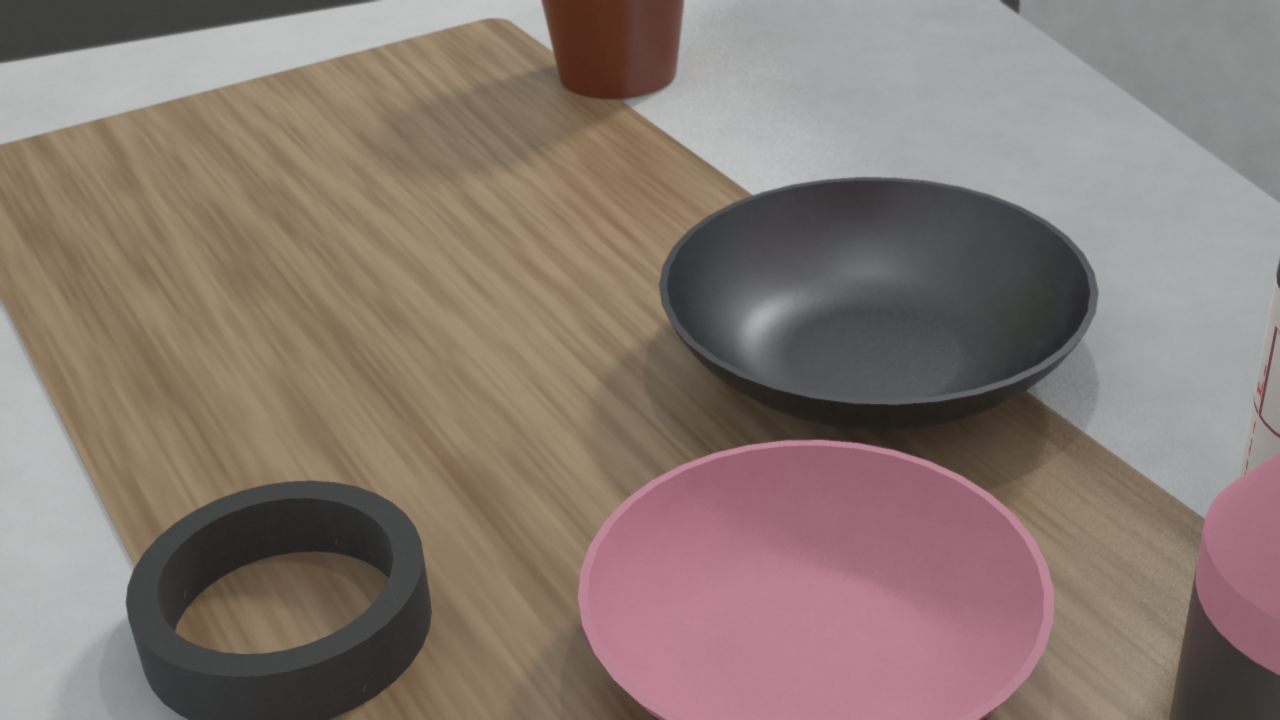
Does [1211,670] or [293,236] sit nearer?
[1211,670]

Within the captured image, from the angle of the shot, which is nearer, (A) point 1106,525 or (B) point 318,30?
(A) point 1106,525

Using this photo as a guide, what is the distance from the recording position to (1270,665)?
1.286 feet

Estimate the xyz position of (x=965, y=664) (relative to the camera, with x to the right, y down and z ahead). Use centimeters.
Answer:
(10.0, 9.4, 51.7)

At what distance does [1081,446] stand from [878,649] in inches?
5.41

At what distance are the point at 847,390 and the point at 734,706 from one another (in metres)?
0.17

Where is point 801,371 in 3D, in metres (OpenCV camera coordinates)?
(0.063, 0.005, 0.660)

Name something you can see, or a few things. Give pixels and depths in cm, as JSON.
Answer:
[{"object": "bowl", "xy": [878, 300], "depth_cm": 70.0}]

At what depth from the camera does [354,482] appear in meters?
0.62

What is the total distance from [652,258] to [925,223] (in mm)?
121

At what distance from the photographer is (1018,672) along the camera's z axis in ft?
1.58

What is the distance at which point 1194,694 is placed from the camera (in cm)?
42.2

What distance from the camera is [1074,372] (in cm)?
66.0

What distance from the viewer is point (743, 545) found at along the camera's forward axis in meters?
0.57

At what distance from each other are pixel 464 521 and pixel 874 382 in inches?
6.67

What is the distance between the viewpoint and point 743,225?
2.308 feet

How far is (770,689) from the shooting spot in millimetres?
518

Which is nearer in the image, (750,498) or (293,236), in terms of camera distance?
(750,498)
